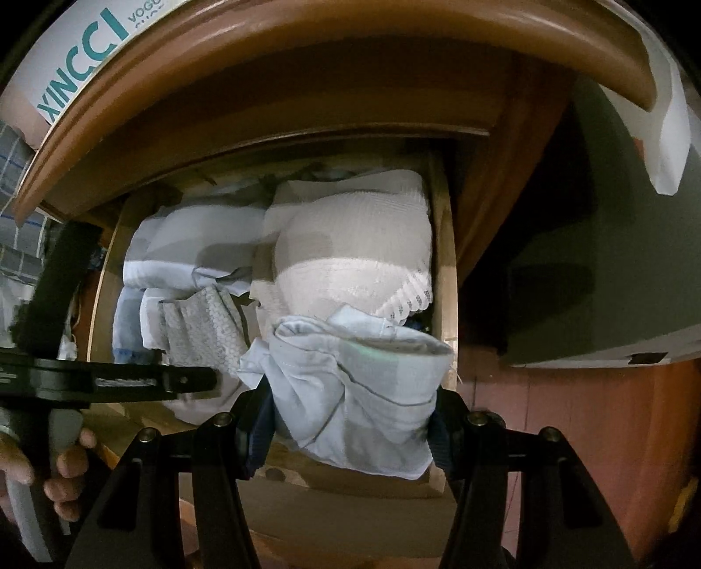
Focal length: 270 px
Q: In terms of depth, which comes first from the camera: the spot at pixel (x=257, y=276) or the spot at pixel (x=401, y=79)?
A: The spot at pixel (x=401, y=79).
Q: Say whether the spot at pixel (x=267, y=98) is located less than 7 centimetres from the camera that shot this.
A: No.
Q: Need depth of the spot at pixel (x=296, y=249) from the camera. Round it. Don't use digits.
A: Nineteen centimetres.
